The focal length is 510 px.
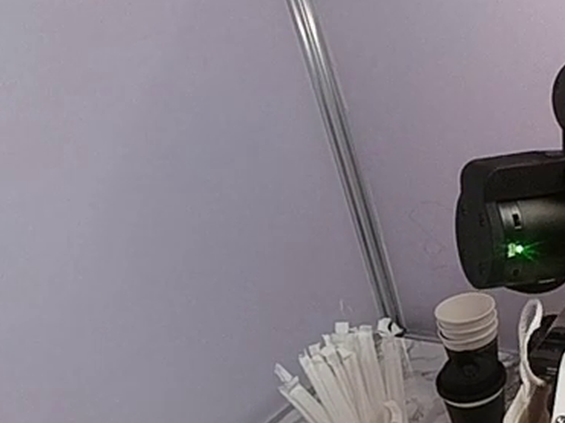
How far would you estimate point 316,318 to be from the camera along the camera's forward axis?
0.932 m

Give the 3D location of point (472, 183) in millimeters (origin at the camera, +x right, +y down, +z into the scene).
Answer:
(100, -16, 260)

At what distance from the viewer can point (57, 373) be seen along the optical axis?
25.06 inches

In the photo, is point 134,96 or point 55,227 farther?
point 134,96

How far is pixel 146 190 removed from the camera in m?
0.744

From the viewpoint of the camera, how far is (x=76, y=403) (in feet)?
2.126

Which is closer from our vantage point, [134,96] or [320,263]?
[134,96]

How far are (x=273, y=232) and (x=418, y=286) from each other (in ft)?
1.027

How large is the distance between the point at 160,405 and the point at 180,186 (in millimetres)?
333

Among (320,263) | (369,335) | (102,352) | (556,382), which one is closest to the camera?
(556,382)

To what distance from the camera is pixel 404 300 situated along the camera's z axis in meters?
1.012

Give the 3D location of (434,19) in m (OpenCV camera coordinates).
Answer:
(0.234, -0.313, 0.760)

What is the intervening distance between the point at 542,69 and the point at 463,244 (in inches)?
20.19

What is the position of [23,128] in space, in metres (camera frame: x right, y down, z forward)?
(-0.349, -0.118, 0.634)

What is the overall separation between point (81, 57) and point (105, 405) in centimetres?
49.7

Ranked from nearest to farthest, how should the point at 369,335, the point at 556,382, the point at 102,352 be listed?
1. the point at 556,382
2. the point at 369,335
3. the point at 102,352

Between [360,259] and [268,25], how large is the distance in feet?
1.594

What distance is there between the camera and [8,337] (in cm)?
60.0

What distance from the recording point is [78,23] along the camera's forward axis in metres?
0.684

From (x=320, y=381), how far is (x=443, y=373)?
0.564 feet

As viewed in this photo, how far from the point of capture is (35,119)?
0.645 metres

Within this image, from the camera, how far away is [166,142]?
2.519ft

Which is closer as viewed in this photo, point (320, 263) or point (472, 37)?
point (472, 37)
